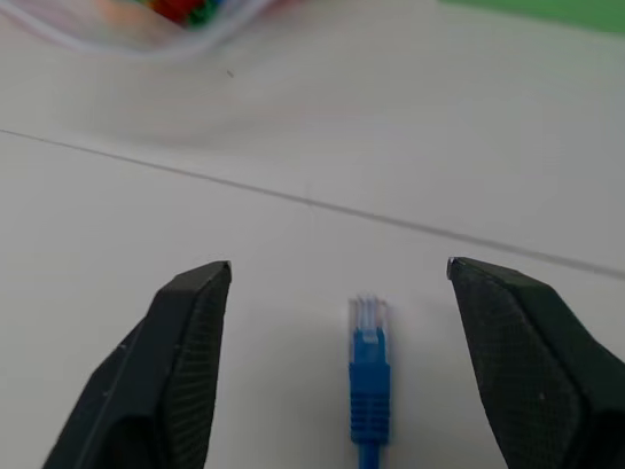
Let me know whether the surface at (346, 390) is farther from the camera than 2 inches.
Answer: yes
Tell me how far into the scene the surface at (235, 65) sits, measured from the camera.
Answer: 8.7 inches
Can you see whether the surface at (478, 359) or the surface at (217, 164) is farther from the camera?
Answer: the surface at (217, 164)
